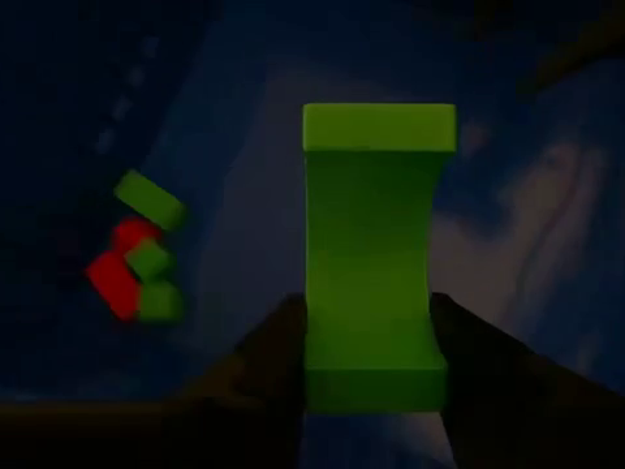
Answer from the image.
lens-to-pixel (184, 125) distance: 42.7 cm
pixel (284, 50) depth (from camera): 43.2 cm
estimated depth of the green block at (379, 254): 9.5 cm
dist pixel (189, 356) to the green block at (379, 254): 31.3 cm
distance camera to pixel (189, 356): 36.6 cm
camera-to-pixel (520, 67) distance: 38.9 cm
